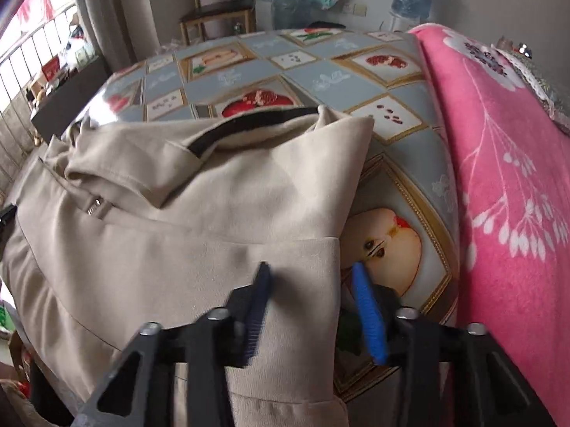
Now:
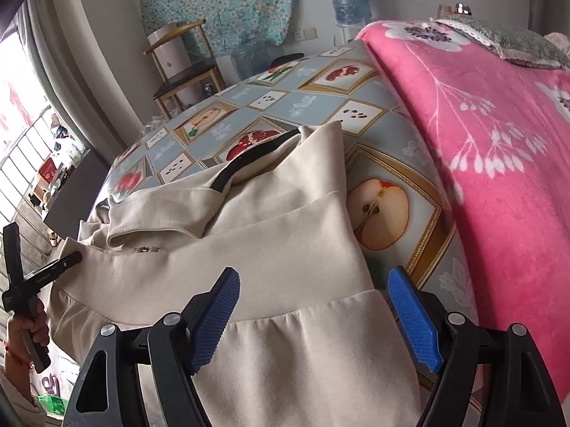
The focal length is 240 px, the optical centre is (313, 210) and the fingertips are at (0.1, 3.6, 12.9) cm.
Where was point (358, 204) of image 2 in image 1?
[361, 237]
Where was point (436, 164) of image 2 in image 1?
[459, 212]
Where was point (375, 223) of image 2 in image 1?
[373, 269]
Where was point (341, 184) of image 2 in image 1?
[347, 198]
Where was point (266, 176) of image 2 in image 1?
[259, 154]
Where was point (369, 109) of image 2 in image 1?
[407, 115]
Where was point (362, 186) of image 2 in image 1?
[373, 213]
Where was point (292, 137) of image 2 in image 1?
[307, 116]
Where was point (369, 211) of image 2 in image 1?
[371, 250]
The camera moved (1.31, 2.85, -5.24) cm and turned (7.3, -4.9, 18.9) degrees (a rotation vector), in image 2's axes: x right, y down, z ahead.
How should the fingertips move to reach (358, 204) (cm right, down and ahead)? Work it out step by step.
Match in image 1: (361, 237)
Lens distortion: small
Corrected for the turn = (361, 237) rotated by (-7.3, 4.9, -18.9) degrees = (395, 248)
Parallax in y = 248 - 204 = 44 px
Pixels from centre = 248 - 210 = 38 px
Depth = (focal length * move down - pixels from centre * move ahead) / parallax = (240 * 2.85 - 38 * (-5.24)) / 44 = (684 - (-199.12)) / 44 = 883.12 / 44 = 20.1 cm
Right of the camera = (x - centre x) * depth / focal length = (358 - 313) * 20.1 / 240 = 3.8 cm
Down from the camera = (y - centre y) * depth / focal length = (204 - 210) * 20.1 / 240 = -0.5 cm
Offset = (right, down, depth) - fingertips = (3.8, -0.5, 20.1) - (0.1, 3.6, 12.9) = (3.7, -4.1, 7.2) cm
Between the fingers? no
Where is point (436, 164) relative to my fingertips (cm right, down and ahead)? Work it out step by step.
Match in image 1: (459, 212)
Lens distortion: large, but it mostly cancels out here
Corrected for the turn = (459, 212) rotated by (-7.3, 4.9, -18.9) degrees = (485, 189)
Parallax in x = 485 - 436 = 49 px
Pixels from centre = 485 - 313 = 172 px
Depth = (focal length * move right - pixels from centre * move ahead) / parallax = (240 * 1.31 - 172 * (-5.24)) / 49 = (314.4 - (-901.28)) / 49 = 1215.68 / 49 = 24.8 cm
Right of the camera ~ 14.1 cm
Down from the camera ~ -5.3 cm
Offset = (right, down, depth) - fingertips = (14.1, -5.3, 24.8) - (0.1, 3.6, 12.9) = (14.0, -8.9, 11.9) cm
Between the fingers? no
